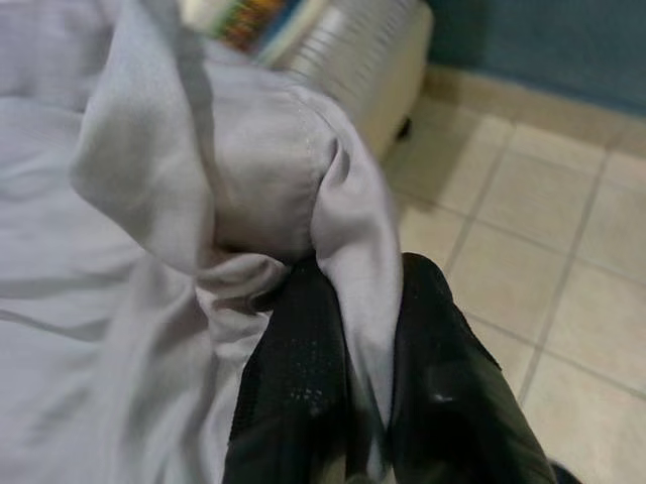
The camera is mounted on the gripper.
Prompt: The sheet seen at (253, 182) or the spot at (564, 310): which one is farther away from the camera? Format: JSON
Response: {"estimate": "spot at (564, 310)"}

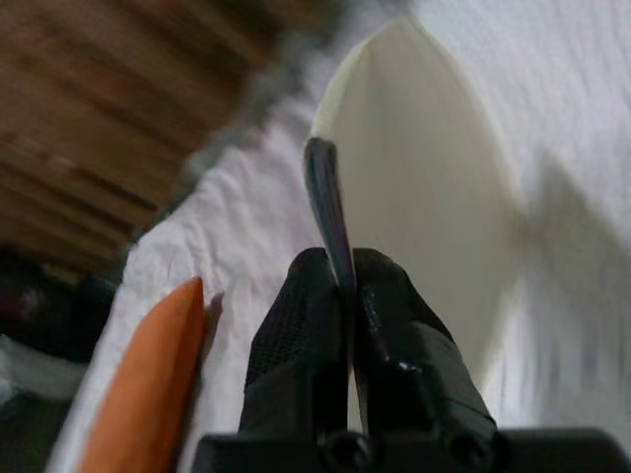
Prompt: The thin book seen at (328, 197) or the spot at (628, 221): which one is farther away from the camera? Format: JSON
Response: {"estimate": "spot at (628, 221)"}

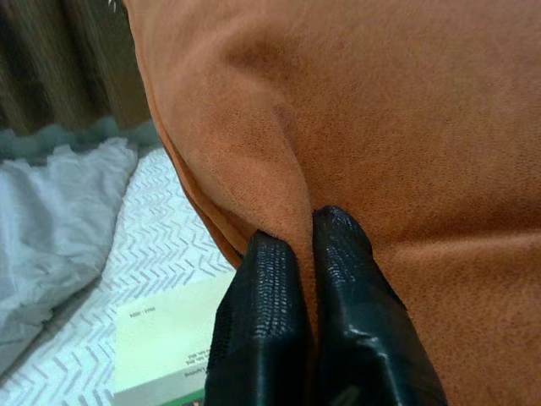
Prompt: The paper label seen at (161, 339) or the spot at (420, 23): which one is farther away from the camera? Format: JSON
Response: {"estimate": "paper label seen at (161, 339)"}

